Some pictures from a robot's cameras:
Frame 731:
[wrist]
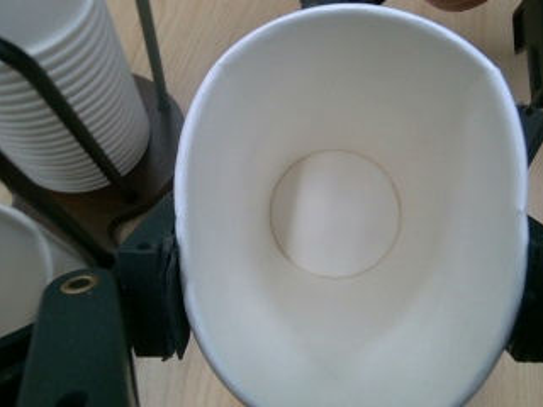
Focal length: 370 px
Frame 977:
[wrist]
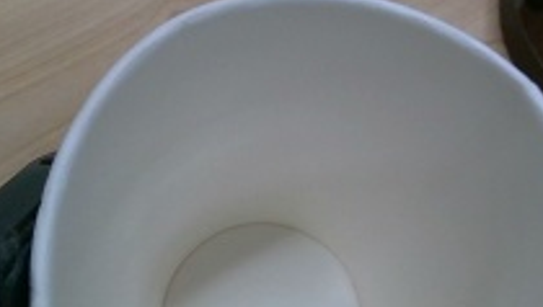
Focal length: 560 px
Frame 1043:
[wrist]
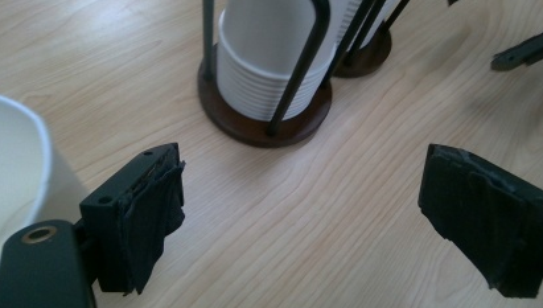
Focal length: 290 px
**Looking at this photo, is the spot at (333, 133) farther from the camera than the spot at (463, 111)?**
no

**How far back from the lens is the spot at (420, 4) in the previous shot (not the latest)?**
Depth: 20.2 centimeters.

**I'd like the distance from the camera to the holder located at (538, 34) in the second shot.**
It's roughly 18.8 centimeters from the lens.

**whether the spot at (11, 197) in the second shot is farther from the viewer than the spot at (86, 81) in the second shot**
no

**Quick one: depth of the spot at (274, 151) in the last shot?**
The camera is 21.4 centimeters from the spot at (274, 151) in the last shot.

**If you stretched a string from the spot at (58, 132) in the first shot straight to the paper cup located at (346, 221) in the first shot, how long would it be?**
approx 13.1 centimeters

